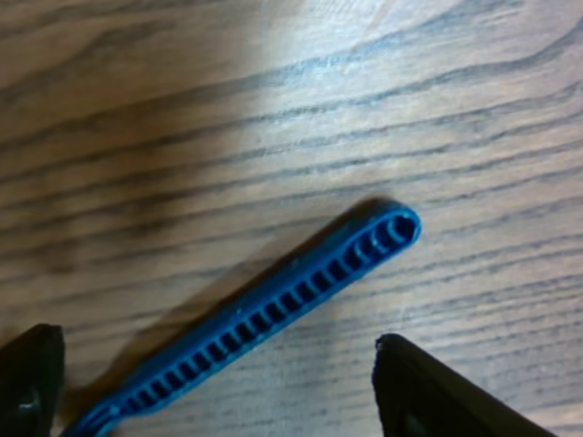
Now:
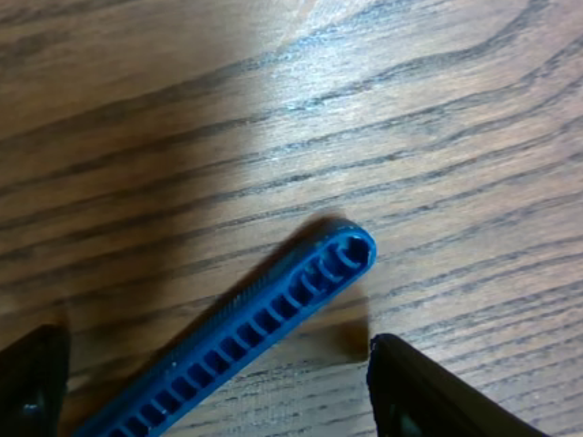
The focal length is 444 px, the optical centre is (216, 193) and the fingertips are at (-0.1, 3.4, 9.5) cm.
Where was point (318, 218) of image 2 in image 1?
[371, 198]
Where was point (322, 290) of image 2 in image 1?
[370, 259]
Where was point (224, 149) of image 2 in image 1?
[296, 132]
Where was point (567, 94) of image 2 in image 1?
out of view
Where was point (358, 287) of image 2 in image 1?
[400, 260]
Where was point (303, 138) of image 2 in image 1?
[365, 128]
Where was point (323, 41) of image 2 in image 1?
[392, 45]
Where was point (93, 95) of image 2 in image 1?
[187, 78]
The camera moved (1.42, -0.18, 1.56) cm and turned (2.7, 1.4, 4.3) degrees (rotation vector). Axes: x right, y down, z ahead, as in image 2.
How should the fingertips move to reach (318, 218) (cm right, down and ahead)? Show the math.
Match in image 1: (371, 198)
Lens distortion: small
Corrected for the turn = (371, 198) rotated by (-2.7, -1.4, -4.3) degrees = (360, 208)
Shift in x = 360 - 318 = 42 px
Pixels from centre = 360 - 216 = 144 px
Depth = (focal length * move right - pixels from centre * move ahead) / shift = (444 * 1.42 - 144 * 1.56) / 42 = (630.48 - 224.64) / 42 = 405.84 / 42 = 9.7 cm
Right of the camera = (x - centre x) * depth / focal length = (318 - 216) * 9.7 / 444 = 2.2 cm
Down from the camera = (y - centre y) * depth / focal length = (218 - 193) * 9.7 / 444 = 0.5 cm
From the fingertips = (right, down, depth) - fingertips = (2.2, 0.5, 9.7) - (-0.1, 3.4, 9.5) = (2.3, -2.9, 0.2) cm
Between the fingers? no
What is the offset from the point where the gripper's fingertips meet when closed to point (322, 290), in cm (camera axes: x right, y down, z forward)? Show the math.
Match in image 1: (370, 259)
Lens distortion: small
Corrected for the turn = (370, 259) rotated by (-2.7, -1.4, -4.3) degrees = (364, 269)
Shift in x = 364 - 322 = 42 px
Pixels from centre = 364 - 216 = 148 px
Depth = (focal length * move right - pixels from centre * move ahead) / shift = (444 * 1.42 - 148 * 1.56) / 42 = (630.48 - 230.88) / 42 = 399.6 / 42 = 9.5 cm
Right of the camera = (x - centre x) * depth / focal length = (322 - 216) * 9.5 / 444 = 2.3 cm
Down from the camera = (y - centre y) * depth / focal length = (290 - 193) * 9.5 / 444 = 2.1 cm
From the fingertips = (right, down, depth) - fingertips = (2.3, 2.1, 9.5) - (-0.1, 3.4, 9.5) = (2.4, -1.3, 0.0) cm
Between the fingers? maybe
